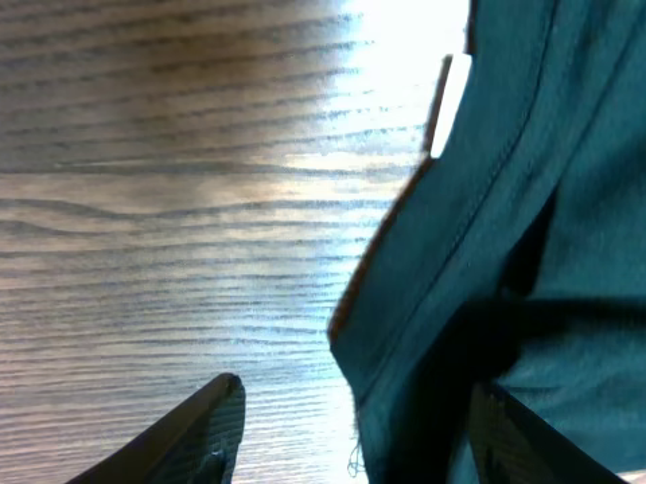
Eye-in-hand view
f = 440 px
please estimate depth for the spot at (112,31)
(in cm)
It's roughly 10.2 centimetres from the lens.
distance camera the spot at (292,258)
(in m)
Looks like 0.131 metres.
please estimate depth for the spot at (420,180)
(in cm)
The spot at (420,180) sits about 12.2 centimetres away.
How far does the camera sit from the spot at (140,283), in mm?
I'd estimate 132 millimetres.
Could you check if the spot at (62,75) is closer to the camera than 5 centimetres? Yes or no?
no
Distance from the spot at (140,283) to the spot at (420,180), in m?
Just about 0.086 metres.
